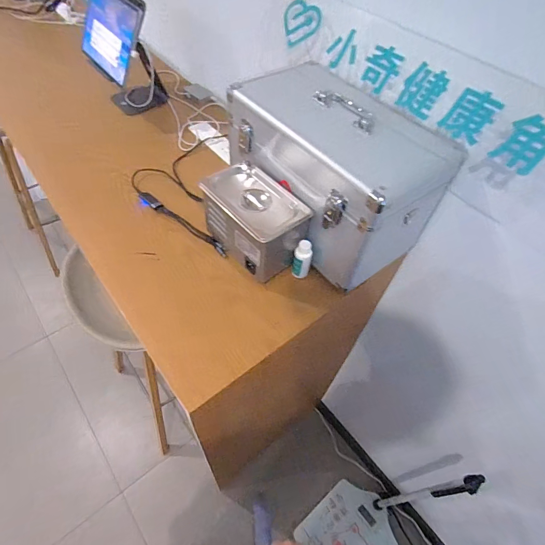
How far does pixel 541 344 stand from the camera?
0.584 meters

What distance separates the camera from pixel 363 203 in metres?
0.469

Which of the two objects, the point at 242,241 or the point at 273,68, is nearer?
the point at 242,241

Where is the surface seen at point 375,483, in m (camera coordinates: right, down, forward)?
(0.405, 0.825, 1.377)

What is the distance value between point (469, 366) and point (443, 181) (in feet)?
1.497

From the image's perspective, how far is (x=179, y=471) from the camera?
1332mm

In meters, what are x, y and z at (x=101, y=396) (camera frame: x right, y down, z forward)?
(-0.770, 0.560, 1.587)

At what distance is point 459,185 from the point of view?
56.7cm

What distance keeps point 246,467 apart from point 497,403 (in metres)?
0.973

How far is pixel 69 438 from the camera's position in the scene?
1448mm

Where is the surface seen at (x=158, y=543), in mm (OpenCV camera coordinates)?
(-403, 955, 1240)

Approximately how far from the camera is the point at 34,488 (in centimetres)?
136.3

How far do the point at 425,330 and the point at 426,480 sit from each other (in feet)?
2.084

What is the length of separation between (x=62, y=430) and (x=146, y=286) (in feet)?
4.129

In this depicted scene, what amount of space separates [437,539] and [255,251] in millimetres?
1364

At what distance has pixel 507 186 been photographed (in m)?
0.519

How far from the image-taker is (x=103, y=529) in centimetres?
125.2

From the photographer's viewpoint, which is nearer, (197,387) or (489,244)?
(197,387)

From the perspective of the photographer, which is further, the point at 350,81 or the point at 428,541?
the point at 428,541

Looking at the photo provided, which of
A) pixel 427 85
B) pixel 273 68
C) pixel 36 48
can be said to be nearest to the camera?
pixel 427 85

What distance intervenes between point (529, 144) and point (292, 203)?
0.320 meters

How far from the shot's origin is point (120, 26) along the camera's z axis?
79.3 centimetres

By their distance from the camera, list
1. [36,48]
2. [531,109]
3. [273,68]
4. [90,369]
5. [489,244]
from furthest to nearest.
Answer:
[90,369] > [36,48] > [273,68] > [489,244] > [531,109]
